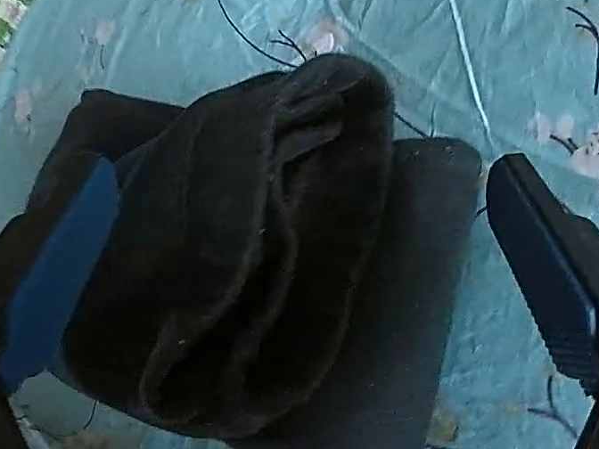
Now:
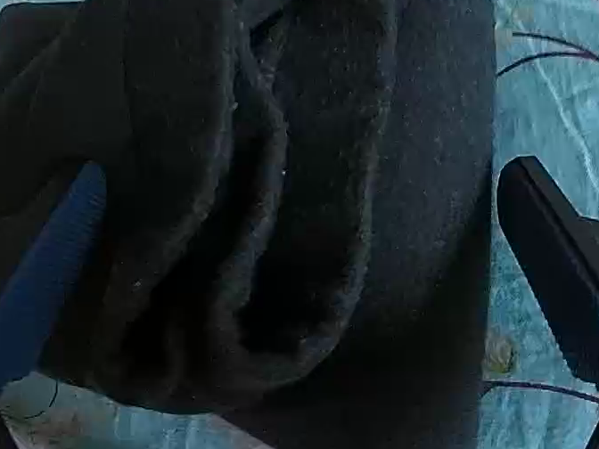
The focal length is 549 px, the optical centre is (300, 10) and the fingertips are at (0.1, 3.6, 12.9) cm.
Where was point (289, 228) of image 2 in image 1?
[293, 314]
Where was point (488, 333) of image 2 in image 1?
[438, 409]
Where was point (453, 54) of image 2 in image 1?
[435, 200]
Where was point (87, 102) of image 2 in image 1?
[157, 207]
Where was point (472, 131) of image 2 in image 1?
[440, 260]
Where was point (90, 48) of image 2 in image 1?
[163, 173]
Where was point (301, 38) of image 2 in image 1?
[319, 178]
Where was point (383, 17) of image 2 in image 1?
[379, 172]
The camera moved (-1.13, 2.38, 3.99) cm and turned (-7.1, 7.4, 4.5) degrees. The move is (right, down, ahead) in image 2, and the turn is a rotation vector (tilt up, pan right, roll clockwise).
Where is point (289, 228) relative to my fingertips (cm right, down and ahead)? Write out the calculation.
In image 1: (293, 314)
Lens distortion: too large to triangulate
Estimated depth ≈ 10.1 cm
Right of the camera ≈ -0.2 cm
Down from the camera ≈ 4.3 cm
From the fingertips = (right, down, depth) − fingertips = (-0.2, 4.3, 10.1) − (0.1, 3.6, 12.9) = (-0.3, 0.7, -2.8) cm
Between the fingers? maybe
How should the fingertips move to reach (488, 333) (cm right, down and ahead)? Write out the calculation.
In image 1: (438, 409)
Lens distortion: too large to triangulate
Estimated depth ≈ 11.0 cm
Right of the camera ≈ 4.5 cm
Down from the camera ≈ 7.8 cm
From the fingertips = (right, down, depth) − fingertips = (4.5, 7.8, 11.0) − (0.1, 3.6, 12.9) = (4.4, 4.2, -1.9) cm
Between the fingers? no
